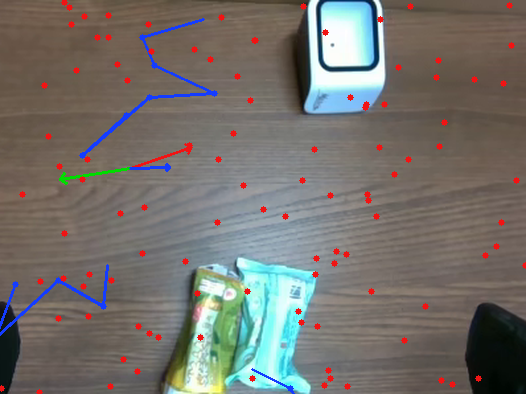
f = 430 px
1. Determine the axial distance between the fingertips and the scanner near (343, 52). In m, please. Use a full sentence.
In the pointing direction, the distance still to close between the jaws and the scanner near (343, 52) is 0.424 m.
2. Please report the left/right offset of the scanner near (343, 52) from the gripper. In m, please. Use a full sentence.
The left-right offset of the scanner near (343, 52) with respect to the end effector is 0.119 m right.
